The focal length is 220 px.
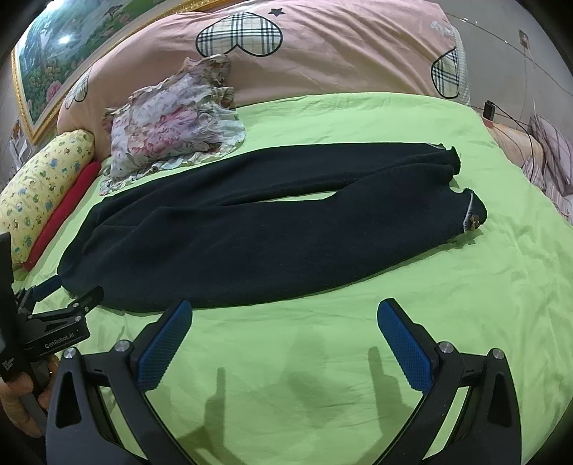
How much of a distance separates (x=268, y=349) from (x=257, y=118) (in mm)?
475

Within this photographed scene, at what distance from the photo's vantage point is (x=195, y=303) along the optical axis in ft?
0.63

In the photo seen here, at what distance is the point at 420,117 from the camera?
0.36 m

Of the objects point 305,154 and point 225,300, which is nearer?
point 225,300

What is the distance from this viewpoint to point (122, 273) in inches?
9.59

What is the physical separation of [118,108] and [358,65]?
68.8cm

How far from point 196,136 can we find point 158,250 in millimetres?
290

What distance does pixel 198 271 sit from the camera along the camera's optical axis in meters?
0.22

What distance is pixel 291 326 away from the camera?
0.537 feet

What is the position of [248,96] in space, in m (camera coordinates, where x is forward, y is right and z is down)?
(0.460, -0.090, -0.346)

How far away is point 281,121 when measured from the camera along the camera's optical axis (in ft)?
1.45

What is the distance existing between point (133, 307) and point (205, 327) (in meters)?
0.12

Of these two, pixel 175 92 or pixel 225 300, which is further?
pixel 175 92

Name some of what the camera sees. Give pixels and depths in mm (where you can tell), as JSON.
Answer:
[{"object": "cuffs", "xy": [469, 211], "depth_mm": 172}, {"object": "bare sheet", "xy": [322, 358], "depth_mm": 140}, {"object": "charger", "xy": [489, 111]}]

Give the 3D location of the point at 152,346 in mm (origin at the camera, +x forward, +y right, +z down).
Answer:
(66, -51, 43)

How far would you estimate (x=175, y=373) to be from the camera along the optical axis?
144 mm

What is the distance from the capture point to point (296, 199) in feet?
0.90

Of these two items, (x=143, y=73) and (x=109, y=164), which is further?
(x=109, y=164)
